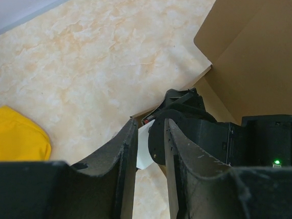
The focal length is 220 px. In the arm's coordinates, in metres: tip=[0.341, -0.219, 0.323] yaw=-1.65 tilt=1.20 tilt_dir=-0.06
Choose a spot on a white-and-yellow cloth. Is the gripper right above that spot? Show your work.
White-and-yellow cloth: pixel (7, 139)
Going straight down, the gripper lands at: (154, 140)
Gap right in the image: about -0.293 m
Gap up in the image: about 0.028 m
Image right, in the arm's axes = (cos(yaw), sin(yaw)) = (cos(-1.65), sin(-1.65)) = (-0.079, -0.997)
Image up, in the arm's axes = (-sin(yaw), cos(yaw)) = (0.997, -0.079)
Move = gap right * image right + gap up * image up = -0.293 * (-0.079, -0.997) + 0.028 * (0.997, -0.079) = (0.051, 0.290) m
Goal = tip + move = (0.341, -0.219) + (0.051, 0.290) = (0.392, 0.071) m
Length of the move = sqrt(0.051^2 + 0.290^2) = 0.294 m
Lined up (within 0.02 m)? 0.294 >= 0.02, so no
